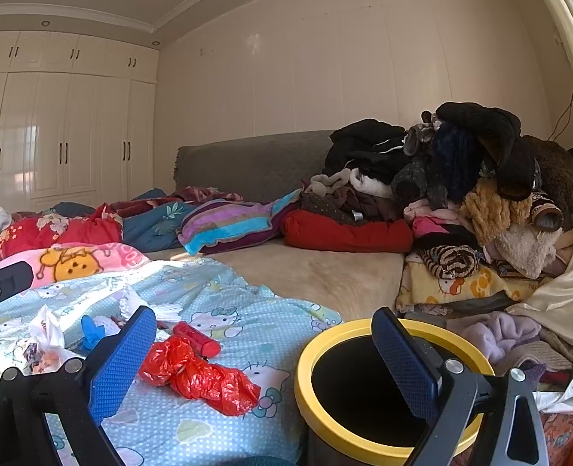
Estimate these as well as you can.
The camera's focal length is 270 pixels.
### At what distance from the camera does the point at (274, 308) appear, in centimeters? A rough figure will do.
48 centimeters, roughly.

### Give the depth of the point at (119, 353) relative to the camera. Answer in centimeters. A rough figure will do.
About 7 centimeters from the camera.

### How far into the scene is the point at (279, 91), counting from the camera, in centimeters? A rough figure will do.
I'd say 196 centimeters.

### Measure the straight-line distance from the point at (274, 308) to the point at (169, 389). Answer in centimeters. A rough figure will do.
Best guess: 26 centimeters.

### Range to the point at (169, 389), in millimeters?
The depth is 259 millimeters.

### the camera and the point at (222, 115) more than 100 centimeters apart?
yep

